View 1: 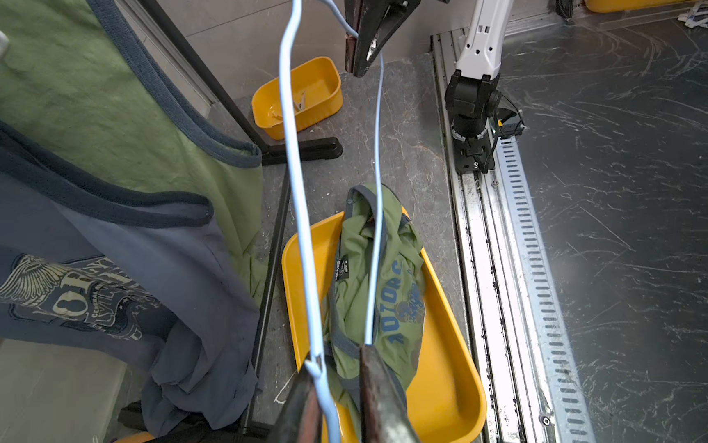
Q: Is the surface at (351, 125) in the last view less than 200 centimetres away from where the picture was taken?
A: Yes.
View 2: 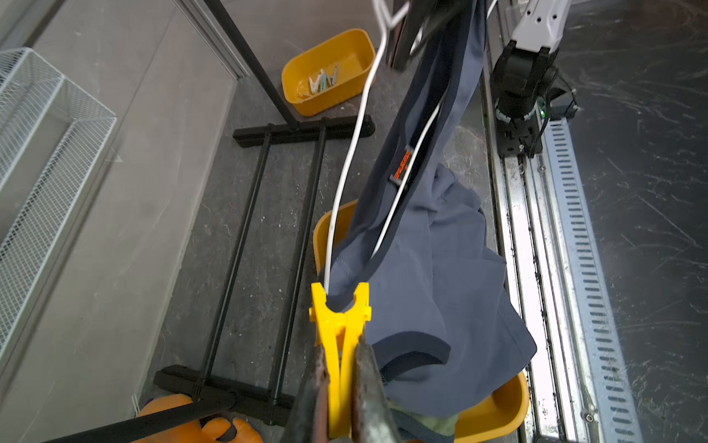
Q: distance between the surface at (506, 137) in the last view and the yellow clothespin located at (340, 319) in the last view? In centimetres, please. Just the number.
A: 56
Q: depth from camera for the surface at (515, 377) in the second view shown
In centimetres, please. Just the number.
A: 37
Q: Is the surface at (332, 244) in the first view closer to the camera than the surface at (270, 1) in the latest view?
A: Yes.
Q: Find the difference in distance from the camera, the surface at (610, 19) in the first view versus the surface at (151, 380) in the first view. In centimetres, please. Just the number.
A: 12
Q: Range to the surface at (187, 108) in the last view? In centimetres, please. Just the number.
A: 71
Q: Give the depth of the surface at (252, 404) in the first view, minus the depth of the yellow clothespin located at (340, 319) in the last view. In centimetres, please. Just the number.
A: 38
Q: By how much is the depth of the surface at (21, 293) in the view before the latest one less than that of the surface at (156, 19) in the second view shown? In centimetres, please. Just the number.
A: 35
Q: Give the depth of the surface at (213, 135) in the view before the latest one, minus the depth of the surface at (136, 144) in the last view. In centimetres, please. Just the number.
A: -26
